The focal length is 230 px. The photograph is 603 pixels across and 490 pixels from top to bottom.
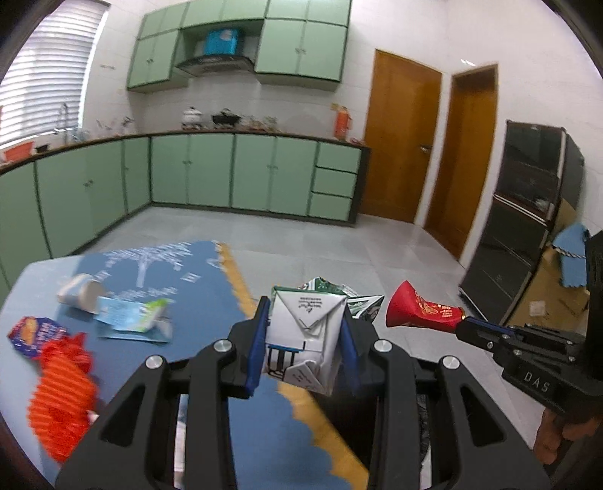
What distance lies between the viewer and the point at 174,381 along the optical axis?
60 millimetres

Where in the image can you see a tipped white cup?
(81, 296)

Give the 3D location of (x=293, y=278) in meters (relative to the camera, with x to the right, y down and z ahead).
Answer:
(-0.057, 0.177, 1.304)

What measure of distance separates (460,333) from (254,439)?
0.205 metres

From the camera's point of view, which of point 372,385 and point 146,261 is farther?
point 146,261

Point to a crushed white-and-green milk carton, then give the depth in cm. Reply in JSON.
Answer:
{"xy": [306, 339], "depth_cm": 10.0}

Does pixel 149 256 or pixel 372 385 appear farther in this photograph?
pixel 149 256

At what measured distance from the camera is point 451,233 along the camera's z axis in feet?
7.063

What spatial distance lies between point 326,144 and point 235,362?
1.985m

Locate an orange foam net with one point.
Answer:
[62,399]

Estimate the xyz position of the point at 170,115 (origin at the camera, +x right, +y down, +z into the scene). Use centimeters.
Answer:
(-157.7, -156.0, 208.8)

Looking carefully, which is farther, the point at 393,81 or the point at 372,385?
the point at 393,81

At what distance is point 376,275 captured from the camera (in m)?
1.448

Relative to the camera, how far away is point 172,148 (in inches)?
71.22

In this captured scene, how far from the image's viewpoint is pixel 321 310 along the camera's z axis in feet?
0.340

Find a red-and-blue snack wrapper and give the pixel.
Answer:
(34, 332)

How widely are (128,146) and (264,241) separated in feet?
5.016

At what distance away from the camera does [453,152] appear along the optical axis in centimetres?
206.6

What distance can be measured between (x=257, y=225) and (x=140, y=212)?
124.3cm

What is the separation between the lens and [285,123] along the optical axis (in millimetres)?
2205

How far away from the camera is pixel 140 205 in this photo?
6.048 feet

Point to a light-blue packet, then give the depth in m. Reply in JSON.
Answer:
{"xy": [130, 319], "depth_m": 0.233}
